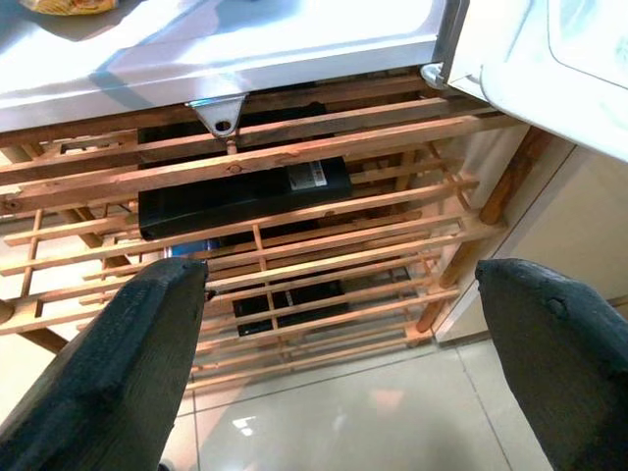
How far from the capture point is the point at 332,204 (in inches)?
17.48

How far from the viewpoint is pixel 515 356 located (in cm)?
8.6

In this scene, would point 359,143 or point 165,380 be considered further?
point 359,143

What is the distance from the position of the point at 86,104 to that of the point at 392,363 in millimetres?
735

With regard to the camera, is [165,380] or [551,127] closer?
[165,380]

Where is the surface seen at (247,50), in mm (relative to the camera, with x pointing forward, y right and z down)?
(290, -49, -132)

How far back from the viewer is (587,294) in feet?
0.237

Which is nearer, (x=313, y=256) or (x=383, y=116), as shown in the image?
(x=383, y=116)

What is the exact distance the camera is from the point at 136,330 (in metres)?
0.065

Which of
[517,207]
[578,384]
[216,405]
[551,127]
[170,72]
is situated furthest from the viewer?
[216,405]

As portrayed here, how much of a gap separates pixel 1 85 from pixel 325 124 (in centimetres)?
22.6

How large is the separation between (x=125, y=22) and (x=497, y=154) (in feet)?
1.205

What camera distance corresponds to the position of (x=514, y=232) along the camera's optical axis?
481mm

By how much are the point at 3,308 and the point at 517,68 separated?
51.1cm

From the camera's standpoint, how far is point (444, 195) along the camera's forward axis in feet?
1.563

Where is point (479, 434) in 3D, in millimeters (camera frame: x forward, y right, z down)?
(761, 318, 392)

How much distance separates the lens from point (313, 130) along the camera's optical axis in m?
0.315

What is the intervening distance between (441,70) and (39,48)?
301mm

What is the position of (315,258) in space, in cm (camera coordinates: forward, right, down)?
(48.6, 0.1, 3.3)

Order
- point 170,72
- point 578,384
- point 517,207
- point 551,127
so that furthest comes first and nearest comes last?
point 517,207
point 170,72
point 551,127
point 578,384

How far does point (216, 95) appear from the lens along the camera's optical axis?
0.302m

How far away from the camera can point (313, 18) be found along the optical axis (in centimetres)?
30.4

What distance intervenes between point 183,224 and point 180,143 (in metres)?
0.148
